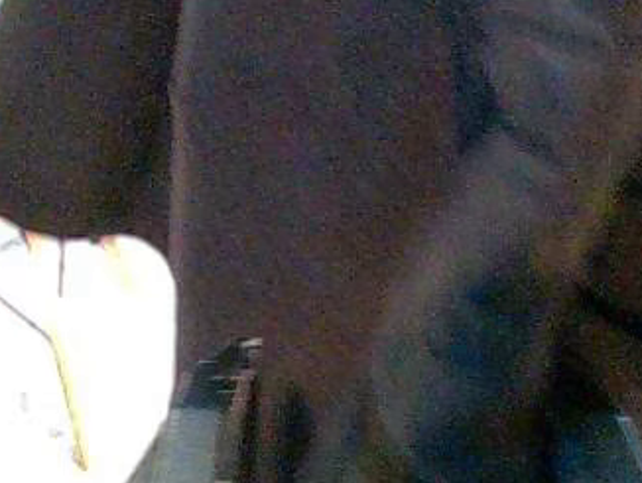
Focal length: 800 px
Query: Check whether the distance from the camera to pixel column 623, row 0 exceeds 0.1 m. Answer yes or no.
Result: no
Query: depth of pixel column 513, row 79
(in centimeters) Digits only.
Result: 7.4
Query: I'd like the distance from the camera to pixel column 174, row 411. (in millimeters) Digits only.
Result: 86
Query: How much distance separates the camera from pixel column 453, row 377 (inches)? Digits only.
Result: 3.0
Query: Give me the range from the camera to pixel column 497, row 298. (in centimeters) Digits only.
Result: 7.2
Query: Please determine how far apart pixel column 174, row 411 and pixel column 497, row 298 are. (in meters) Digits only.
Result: 0.037
